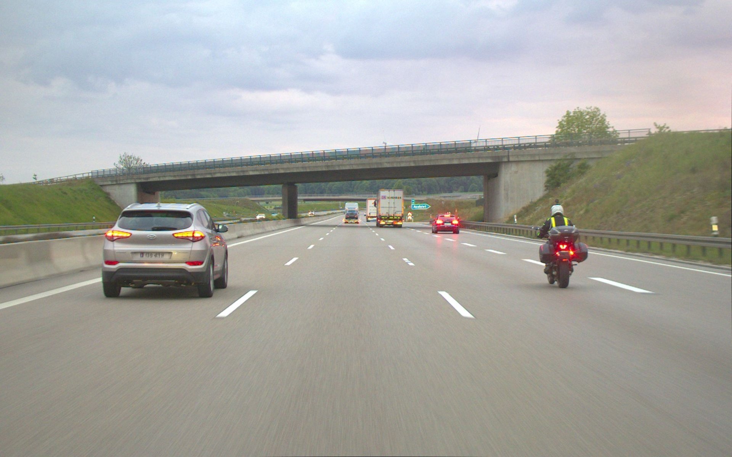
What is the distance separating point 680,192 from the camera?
7194cm

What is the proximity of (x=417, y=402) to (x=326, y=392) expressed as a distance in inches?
37.8

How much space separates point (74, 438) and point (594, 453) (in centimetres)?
355

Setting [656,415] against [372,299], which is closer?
[656,415]

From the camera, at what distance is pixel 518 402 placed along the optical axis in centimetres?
1088

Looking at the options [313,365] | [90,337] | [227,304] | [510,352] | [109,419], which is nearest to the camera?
[109,419]

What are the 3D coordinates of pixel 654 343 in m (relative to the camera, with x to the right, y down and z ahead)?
(3.50, 1.43, 15.71)

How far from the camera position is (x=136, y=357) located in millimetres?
14126

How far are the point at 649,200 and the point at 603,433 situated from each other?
68148 millimetres

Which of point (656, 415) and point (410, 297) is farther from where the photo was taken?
point (410, 297)

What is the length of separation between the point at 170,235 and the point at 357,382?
8.19 metres

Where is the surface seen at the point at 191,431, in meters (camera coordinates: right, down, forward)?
(-1.24, 1.49, 9.40)

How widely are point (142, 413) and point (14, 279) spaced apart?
15651 mm

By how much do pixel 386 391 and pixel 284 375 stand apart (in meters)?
1.43

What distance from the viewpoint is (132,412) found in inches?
407

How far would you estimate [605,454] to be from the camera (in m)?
8.43

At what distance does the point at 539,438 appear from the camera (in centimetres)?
917

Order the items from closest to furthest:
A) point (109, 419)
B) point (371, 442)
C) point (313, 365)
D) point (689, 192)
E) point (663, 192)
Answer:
1. point (371, 442)
2. point (109, 419)
3. point (313, 365)
4. point (689, 192)
5. point (663, 192)

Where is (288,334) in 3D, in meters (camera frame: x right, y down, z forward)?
(-0.97, 1.42, 16.77)

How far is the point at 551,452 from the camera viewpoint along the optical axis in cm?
861

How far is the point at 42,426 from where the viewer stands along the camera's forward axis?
9.73 meters

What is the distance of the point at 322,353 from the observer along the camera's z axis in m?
14.5

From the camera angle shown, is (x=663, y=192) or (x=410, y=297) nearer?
(x=410, y=297)
